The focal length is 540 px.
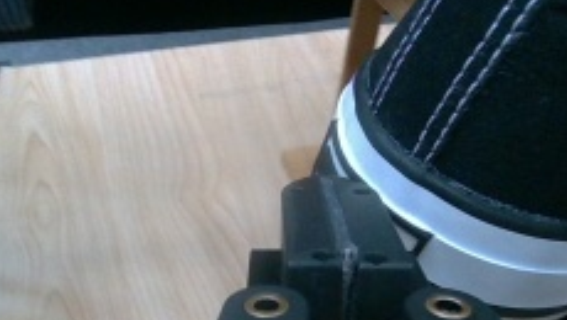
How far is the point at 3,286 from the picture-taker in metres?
0.323

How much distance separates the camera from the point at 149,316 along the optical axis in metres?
0.319

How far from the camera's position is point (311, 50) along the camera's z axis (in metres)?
0.549

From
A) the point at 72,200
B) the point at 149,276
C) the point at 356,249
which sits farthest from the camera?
the point at 72,200

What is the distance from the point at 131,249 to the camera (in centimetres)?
35.3

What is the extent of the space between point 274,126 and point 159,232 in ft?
0.474

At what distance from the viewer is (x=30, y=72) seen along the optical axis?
18.89 inches

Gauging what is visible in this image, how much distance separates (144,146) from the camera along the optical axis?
42.5 centimetres

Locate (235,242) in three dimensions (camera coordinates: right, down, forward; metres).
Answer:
(-0.033, 0.057, 0.365)

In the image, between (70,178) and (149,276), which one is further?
(70,178)

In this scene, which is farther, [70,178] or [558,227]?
[70,178]

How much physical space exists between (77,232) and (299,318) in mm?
323

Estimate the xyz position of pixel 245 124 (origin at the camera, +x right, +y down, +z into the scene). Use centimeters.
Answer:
(-3.2, -3.0, 45.6)

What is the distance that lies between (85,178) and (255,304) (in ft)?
1.154

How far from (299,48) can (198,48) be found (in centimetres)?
10.1

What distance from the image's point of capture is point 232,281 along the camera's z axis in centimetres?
34.1

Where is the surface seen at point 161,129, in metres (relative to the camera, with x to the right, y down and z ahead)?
(-0.101, -0.025, 0.443)

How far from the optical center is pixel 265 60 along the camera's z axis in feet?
1.729

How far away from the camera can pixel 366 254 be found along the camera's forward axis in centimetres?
8.4

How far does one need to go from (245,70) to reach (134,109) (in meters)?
0.114

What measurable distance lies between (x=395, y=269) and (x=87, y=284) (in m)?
0.294

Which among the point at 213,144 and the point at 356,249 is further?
the point at 213,144

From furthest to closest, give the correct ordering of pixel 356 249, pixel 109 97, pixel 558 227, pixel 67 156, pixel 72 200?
pixel 109 97 → pixel 67 156 → pixel 72 200 → pixel 558 227 → pixel 356 249
